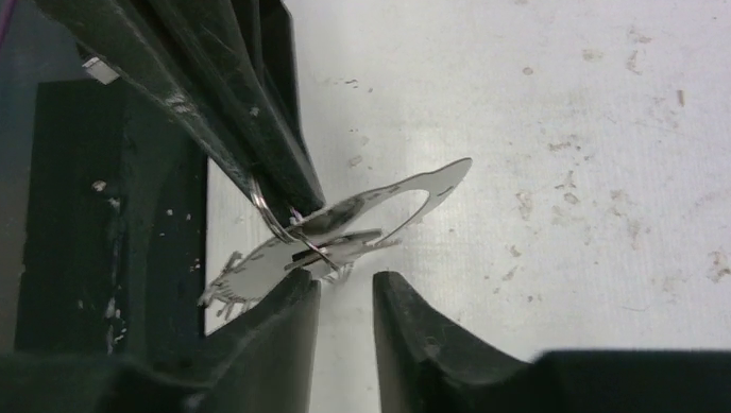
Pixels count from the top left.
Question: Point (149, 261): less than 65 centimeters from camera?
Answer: Yes

